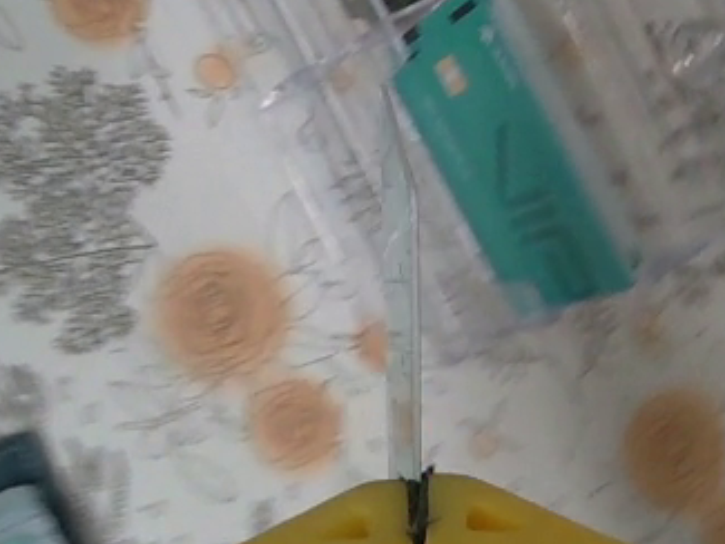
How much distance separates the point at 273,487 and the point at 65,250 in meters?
0.095

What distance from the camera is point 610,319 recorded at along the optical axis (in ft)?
1.037

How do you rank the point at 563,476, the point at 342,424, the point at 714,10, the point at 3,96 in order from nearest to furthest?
the point at 3,96 → the point at 342,424 → the point at 563,476 → the point at 714,10

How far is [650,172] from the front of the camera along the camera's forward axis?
0.326 metres

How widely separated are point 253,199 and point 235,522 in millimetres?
99

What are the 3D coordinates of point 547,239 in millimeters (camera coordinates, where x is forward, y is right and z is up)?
(246, 53, 9)

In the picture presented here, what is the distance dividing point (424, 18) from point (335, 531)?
189 mm

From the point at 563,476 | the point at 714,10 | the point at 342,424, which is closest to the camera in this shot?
the point at 342,424

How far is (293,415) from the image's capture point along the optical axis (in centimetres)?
28.0

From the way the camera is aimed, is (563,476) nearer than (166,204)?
No

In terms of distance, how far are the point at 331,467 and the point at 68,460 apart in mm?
79

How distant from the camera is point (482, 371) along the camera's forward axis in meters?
0.300

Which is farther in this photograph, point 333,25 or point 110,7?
point 333,25

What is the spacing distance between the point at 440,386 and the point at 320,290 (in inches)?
2.05

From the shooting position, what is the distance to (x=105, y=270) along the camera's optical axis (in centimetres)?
26.6

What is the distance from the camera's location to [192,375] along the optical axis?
0.271 m

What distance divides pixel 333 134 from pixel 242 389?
0.286ft

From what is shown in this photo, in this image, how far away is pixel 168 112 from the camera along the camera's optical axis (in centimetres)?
27.4

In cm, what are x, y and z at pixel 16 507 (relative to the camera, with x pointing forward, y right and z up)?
(24.5, -9.3, -6.3)

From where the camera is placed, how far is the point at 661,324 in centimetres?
32.3

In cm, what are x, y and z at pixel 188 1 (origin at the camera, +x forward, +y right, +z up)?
(27.8, -5.6, 8.8)

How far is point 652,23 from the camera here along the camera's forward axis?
13.06 inches
